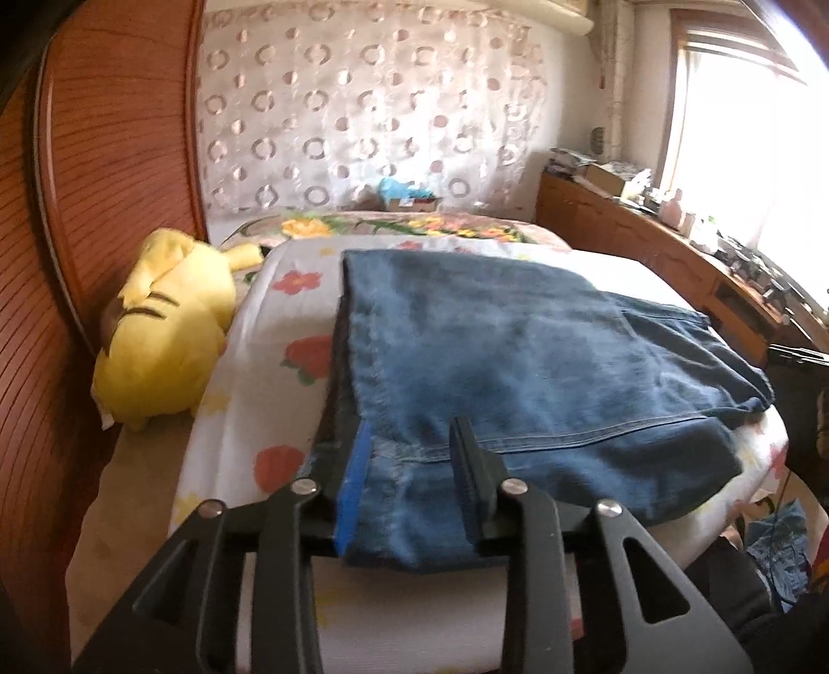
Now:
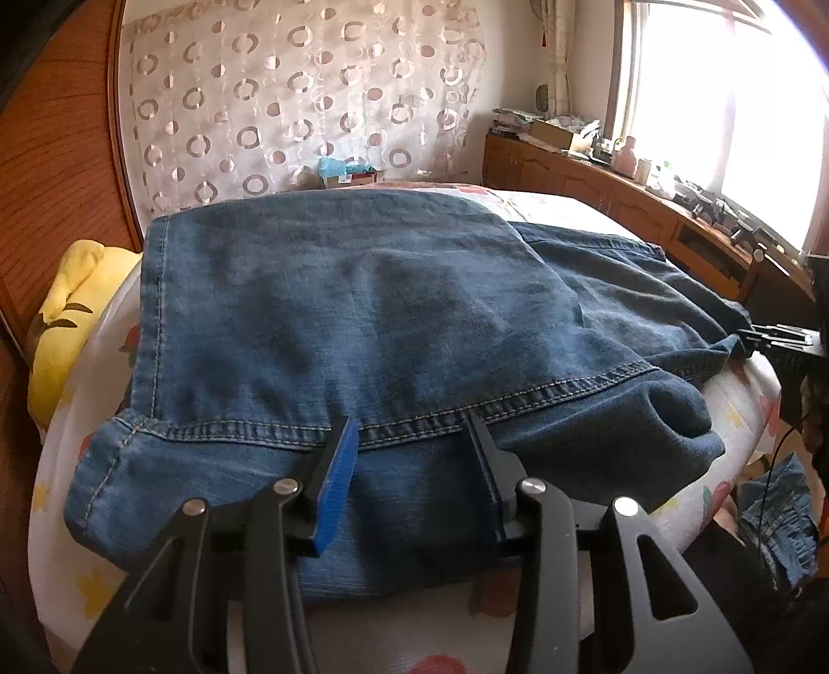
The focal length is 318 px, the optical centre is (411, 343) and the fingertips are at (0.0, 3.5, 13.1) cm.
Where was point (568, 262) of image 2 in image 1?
[643, 331]
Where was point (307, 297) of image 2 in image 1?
[497, 349]
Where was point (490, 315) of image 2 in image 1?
[613, 376]
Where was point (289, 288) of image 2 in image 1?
[482, 340]
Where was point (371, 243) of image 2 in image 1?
[528, 309]
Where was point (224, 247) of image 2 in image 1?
[420, 293]
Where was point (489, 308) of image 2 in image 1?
[611, 371]
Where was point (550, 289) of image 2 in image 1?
[643, 359]
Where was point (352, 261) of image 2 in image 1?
[520, 323]
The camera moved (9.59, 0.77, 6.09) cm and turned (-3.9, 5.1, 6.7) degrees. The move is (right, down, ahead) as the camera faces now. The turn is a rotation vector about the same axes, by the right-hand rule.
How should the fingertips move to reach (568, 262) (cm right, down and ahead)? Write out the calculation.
Match in image 1: (643, 331)
Lens distortion: too large to triangulate
Depth by eye ≈ 26.0 cm
Right of the camera ≈ 14.4 cm
Down from the camera ≈ -7.4 cm
Offset = (right, down, depth) − fingertips = (14.4, -7.4, 26.0) − (0.0, 3.5, 13.1) = (14.4, -10.9, 12.9) cm
Is that point where the fingertips would close? no
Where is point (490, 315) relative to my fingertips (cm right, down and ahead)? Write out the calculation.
Match in image 1: (613, 376)
Lens distortion: too large to triangulate
Depth by eye ≈ 15.9 cm
Right of the camera = (x − centre x) × depth / focal length = (490 − 411) × 15.9 / 318 = 4.0 cm
Down from the camera = (y − centre y) × depth / focal length = (315 − 343) × 15.9 / 318 = -1.4 cm
Offset = (right, down, depth) − fingertips = (4.0, -1.4, 15.9) − (0.0, 3.5, 13.1) = (4.0, -4.9, 2.8) cm
Is that point where the fingertips would close? no
